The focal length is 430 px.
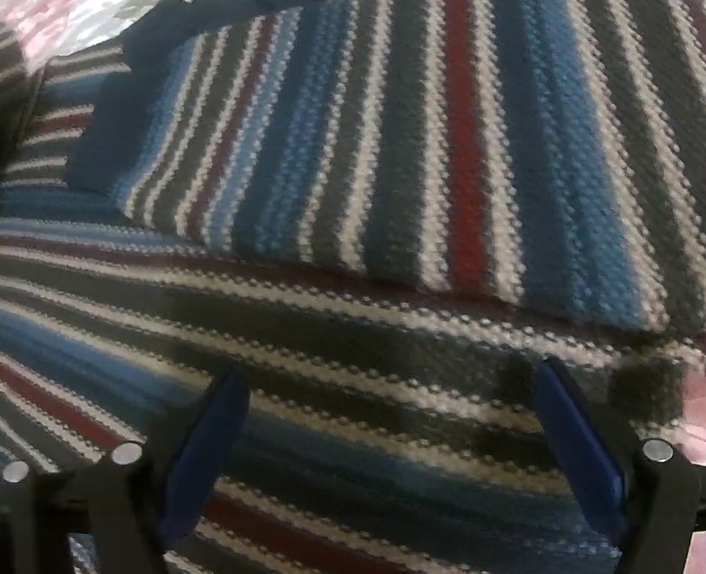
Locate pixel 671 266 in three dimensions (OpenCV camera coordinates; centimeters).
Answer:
(9.3, -0.4, 10.2)

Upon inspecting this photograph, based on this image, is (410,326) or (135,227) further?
(135,227)

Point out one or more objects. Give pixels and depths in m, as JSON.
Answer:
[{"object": "striped knit sweater", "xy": [321, 332], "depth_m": 0.156}]

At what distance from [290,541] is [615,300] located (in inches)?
5.37

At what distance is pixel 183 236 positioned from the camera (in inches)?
7.70

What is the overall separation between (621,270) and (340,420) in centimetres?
10.3

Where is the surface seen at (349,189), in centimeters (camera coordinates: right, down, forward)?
(-0.2, -3.7, 16.2)

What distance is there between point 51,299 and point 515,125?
0.27 meters

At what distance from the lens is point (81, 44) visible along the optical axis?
0.30 meters

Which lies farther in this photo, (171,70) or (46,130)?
(46,130)

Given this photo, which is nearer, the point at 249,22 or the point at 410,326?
the point at 410,326

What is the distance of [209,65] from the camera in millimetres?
219

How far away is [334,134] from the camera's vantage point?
17.5cm

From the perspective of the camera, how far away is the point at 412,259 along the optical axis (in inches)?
5.56

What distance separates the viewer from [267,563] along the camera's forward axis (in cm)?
13.8

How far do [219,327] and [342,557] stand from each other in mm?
103

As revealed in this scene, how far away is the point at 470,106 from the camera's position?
150 mm

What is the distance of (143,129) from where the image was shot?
0.23m
